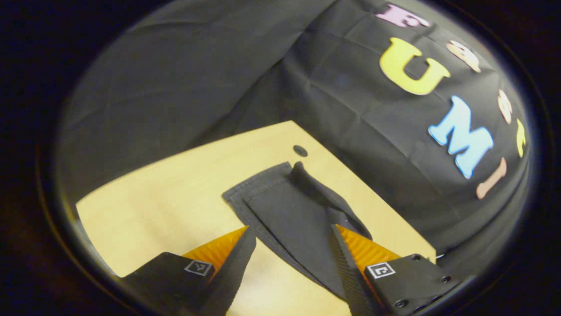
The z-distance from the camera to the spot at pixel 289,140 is 61.7 centimeters.
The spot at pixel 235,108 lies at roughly 117.1 centimeters from the camera.
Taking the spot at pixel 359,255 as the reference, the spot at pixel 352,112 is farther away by 68.2 centimeters.
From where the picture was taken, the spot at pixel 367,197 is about 55.2 centimeters away.
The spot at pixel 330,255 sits 27.8 centimeters from the camera.
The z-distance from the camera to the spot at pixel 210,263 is 7.2 centimeters.
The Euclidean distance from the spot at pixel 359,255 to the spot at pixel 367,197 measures 56.9 centimeters.
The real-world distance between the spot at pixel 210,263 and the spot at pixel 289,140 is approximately 57.1 centimeters.
